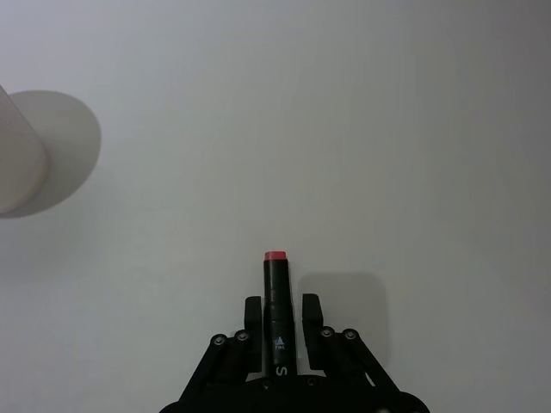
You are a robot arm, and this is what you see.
(1) Looking at this photo, what's the depth of the red-capped black marker at (275, 288) in cm? Just the number.
Solution: 16.7
(2) Is point (160, 224) set back farther from the camera than point (549, 78)? (yes/no)
Solution: No.
(3) I'm wondering how far point (160, 224) is from the red-capped black marker at (275, 288). Use cm. Just the number.
Solution: 9.1
(4) Distance of point (26, 250) from the lens in cm? Just the number.
Solution: 19.7
